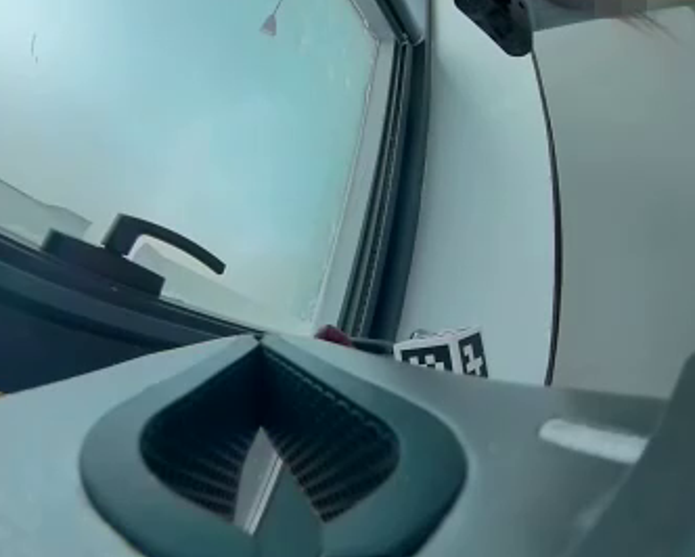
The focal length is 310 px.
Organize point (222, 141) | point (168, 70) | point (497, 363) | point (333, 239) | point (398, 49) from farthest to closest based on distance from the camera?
point (398, 49) > point (333, 239) > point (497, 363) > point (222, 141) > point (168, 70)

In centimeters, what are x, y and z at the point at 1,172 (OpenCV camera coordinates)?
(-27.7, -6.7, 14.9)

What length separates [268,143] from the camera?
41.6 centimetres

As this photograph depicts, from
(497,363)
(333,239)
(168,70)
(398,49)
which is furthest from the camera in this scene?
(398,49)

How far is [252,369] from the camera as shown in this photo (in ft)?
0.35

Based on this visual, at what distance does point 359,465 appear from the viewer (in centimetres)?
8.6

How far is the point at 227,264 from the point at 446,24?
87.7 centimetres

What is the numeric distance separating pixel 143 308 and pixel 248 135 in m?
0.27

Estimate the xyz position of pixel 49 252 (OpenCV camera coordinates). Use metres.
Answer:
(-0.226, -0.005, 0.178)

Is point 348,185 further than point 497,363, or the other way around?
point 348,185

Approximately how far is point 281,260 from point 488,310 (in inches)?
13.63

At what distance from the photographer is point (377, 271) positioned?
1.854ft

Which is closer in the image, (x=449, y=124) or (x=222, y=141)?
(x=222, y=141)

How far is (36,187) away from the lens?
0.18m

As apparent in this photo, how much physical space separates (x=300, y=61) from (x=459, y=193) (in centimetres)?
38.9

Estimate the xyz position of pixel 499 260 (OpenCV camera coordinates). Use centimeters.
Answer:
(26.0, -2.1, 55.7)

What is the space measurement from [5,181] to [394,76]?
0.76 meters

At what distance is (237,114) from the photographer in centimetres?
35.7

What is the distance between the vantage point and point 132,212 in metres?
0.26

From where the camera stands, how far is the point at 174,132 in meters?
0.28

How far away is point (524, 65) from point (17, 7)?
0.89 m

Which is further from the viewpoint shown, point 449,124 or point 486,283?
point 449,124

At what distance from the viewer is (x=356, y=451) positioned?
0.282ft
